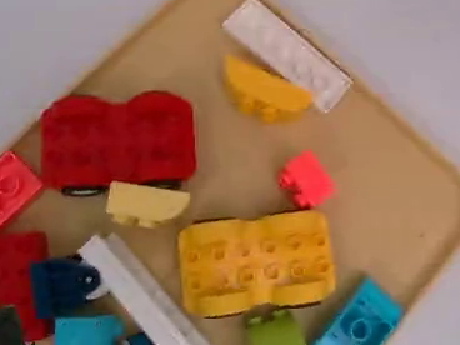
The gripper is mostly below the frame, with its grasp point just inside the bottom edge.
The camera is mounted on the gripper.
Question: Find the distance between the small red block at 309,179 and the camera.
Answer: The depth is 31.3 centimeters.

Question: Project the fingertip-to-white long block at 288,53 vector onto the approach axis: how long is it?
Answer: Approx. 27.4 centimeters.

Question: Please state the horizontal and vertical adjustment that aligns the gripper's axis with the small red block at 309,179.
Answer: Go 3.1 centimeters to the right and 8.0 centimeters down.

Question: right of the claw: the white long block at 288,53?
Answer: Yes

